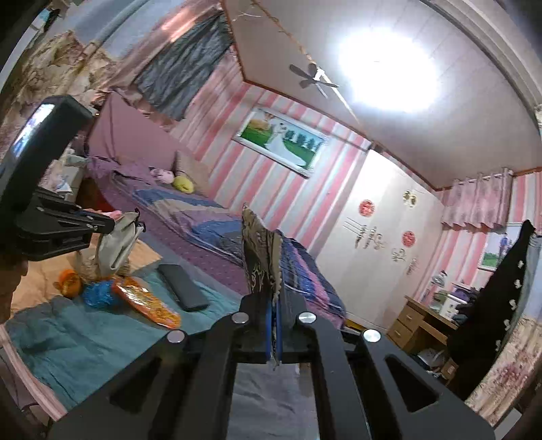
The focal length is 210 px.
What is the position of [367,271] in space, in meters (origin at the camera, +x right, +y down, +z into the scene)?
(1.177, 0.603, 2.321)

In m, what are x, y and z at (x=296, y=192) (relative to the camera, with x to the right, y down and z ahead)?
(0.359, -0.433, 2.977)

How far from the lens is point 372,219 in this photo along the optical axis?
2.33 meters

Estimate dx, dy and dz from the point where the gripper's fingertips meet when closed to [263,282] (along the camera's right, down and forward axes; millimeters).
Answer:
(-5, -6, -27)

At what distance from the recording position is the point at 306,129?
116.31 inches

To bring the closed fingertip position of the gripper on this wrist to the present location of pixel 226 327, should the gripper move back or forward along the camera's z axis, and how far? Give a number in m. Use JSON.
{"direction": "back", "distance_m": 0.059}

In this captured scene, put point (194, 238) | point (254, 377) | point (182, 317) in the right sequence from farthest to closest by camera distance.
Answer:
1. point (194, 238)
2. point (182, 317)
3. point (254, 377)

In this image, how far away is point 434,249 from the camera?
7.498 ft

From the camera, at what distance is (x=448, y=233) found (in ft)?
7.07

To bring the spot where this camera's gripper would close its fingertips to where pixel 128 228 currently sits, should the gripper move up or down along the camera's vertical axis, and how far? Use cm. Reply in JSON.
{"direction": "up", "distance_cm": 2.9}

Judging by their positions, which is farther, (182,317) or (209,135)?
(209,135)

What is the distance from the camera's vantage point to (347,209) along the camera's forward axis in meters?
2.35

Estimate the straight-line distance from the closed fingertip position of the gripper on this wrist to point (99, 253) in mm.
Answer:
187

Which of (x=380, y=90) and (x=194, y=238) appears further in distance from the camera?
(x=380, y=90)

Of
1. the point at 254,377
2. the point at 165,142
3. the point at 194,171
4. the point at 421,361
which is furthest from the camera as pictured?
the point at 194,171

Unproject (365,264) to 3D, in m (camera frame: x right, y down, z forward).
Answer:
(1.138, 0.511, 2.324)

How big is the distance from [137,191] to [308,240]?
236.2cm

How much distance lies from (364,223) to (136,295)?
2.45m

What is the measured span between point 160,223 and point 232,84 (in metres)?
2.81

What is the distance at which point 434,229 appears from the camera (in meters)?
2.29

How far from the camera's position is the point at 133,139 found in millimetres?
1569

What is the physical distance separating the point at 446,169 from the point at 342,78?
1.96m

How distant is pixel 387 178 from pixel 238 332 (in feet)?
9.13

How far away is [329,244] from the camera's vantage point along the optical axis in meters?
2.35

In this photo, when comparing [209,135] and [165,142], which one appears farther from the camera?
[209,135]

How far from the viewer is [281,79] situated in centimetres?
251.9

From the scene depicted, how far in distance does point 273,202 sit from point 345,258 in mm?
1282
